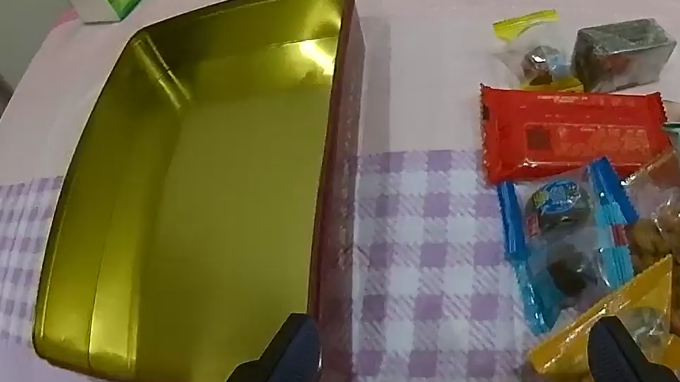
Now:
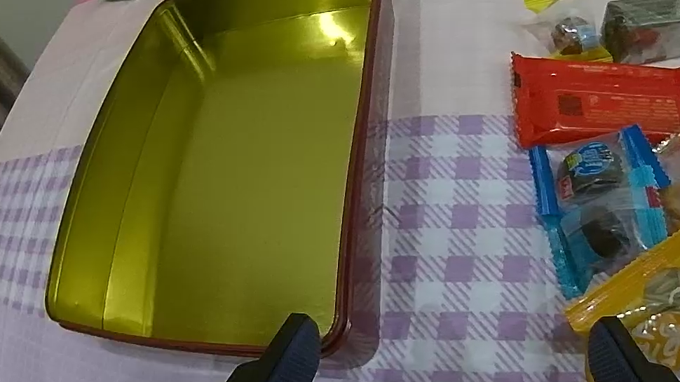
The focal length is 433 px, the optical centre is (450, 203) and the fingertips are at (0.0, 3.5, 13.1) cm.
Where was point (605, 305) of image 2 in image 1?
[573, 342]
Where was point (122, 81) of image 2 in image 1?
[101, 109]
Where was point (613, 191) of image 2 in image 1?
[579, 230]
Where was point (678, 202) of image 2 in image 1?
[647, 237]
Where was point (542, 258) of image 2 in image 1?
[510, 295]
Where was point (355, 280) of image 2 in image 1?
[325, 316]
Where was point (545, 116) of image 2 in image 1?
[513, 151]
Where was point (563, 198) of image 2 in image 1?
[530, 236]
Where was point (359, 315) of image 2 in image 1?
[333, 352]
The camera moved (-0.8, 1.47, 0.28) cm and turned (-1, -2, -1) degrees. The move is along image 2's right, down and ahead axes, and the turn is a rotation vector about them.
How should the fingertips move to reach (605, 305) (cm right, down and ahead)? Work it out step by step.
Same point in image 1: (573, 342)
Lens distortion: too large to triangulate
Estimated depth ≈ 14.5 cm
Right of the camera ≈ 5.5 cm
Down from the camera ≈ 3.7 cm
Offset = (right, down, depth) − fingertips = (5.5, 3.7, 14.5) − (0.0, 3.5, 13.1) = (5.5, 0.2, 1.4) cm
Would closing now pinch that exact spot? no
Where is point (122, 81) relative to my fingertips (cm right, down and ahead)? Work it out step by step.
Same point in image 1: (101, 109)
Lens distortion: too large to triangulate
Estimated depth ≈ 21.1 cm
Right of the camera ≈ -21.2 cm
Down from the camera ≈ -7.8 cm
Offset = (right, down, depth) − fingertips = (-21.2, -7.8, 21.1) − (0.0, 3.5, 13.1) = (-21.2, -11.3, 8.0) cm
Would closing now pinch that exact spot? no
